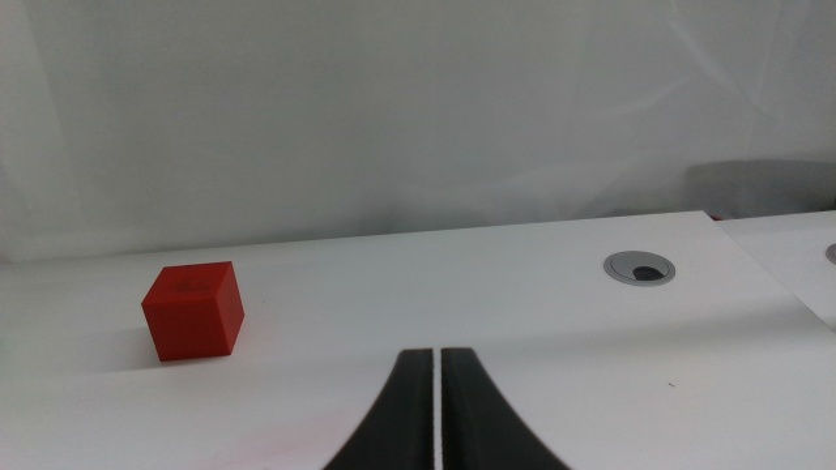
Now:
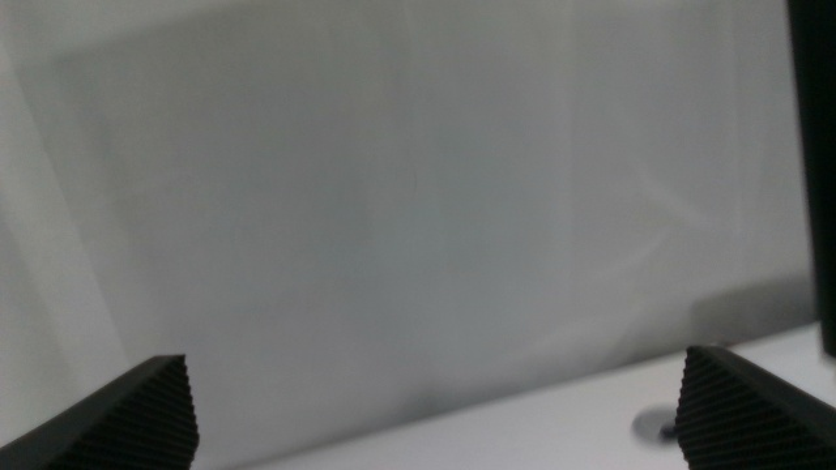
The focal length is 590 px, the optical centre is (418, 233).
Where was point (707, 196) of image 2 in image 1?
[738, 43]
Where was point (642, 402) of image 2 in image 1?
[619, 246]
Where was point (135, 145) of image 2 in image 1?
out of view
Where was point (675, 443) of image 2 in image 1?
[650, 282]
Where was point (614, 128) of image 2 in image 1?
out of view
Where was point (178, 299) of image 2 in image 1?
[119, 35]
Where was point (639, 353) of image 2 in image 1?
[621, 209]
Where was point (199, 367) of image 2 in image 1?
[137, 125]
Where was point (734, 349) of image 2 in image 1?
[719, 223]
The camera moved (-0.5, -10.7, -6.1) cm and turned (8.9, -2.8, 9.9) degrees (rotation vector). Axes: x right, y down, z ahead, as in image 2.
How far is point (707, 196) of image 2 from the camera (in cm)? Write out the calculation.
In image 1: (738, 43)
Lens distortion: small
Without the rotation = (738, 43) rotated by (-8.9, 2.8, -9.9) degrees = (732, 83)
Shift in y = 83 − 196 = -113 px
Pixels from centre = 83 − 233 = -150 px
Depth = (focal length × move down − pixels from centre × move ahead) ÷ shift = (590 × (-10.7) − (-150) × (-6.1)) ÷ (-113) = (-6313 − 915) ÷ (-113) = -7228 ÷ (-113) = 64.0 cm
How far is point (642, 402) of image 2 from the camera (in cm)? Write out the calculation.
In image 1: (619, 246)
Lens distortion: small
Without the rotation = (619, 246) rotated by (-8.9, 2.8, -9.9) degrees = (661, 301)
Shift in y = 301 − 402 = -101 px
Pixels from centre = 301 − 233 = 68 px
Depth = (focal length × move down − pixels from centre × move ahead) ÷ shift = (590 × (-10.7) − 68 × (-6.1)) ÷ (-101) = (-6313 − (-414.8)) ÷ (-101) = -5898.2 ÷ (-101) = 58.4 cm
